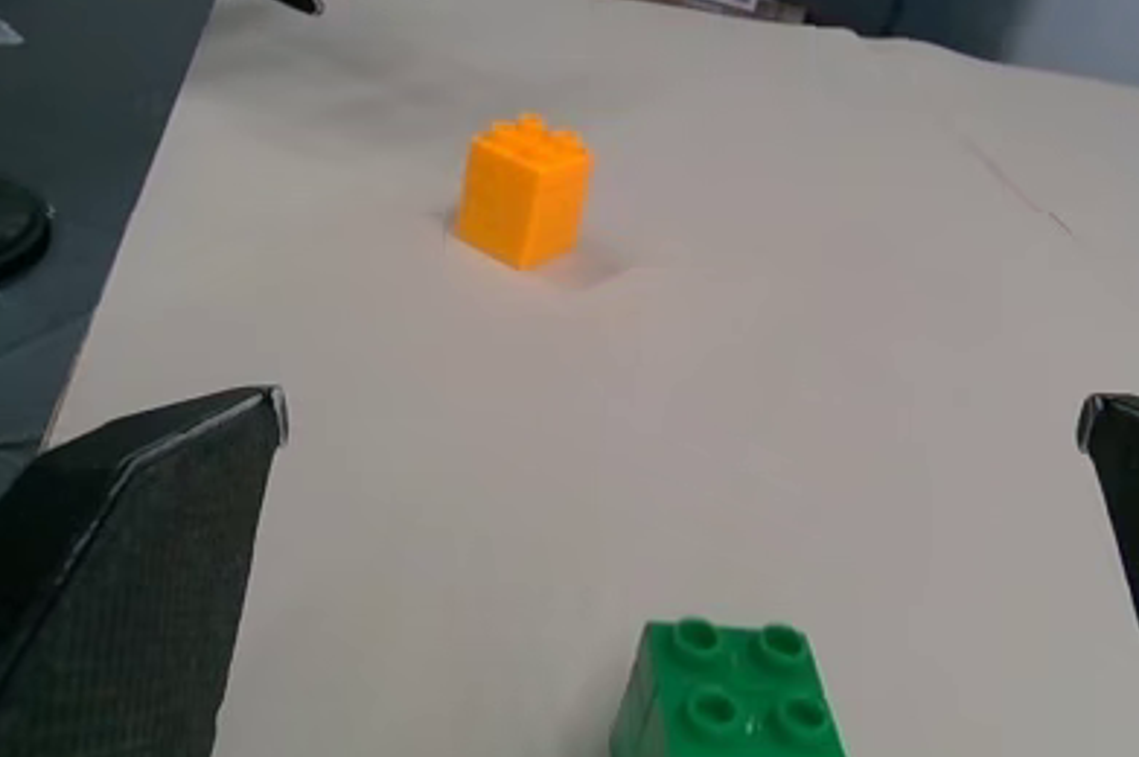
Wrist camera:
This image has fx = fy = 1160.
### Let's figure out how wide the yellow-orange cube @ (528, 176) is. Report lengths in cm.
4.1cm

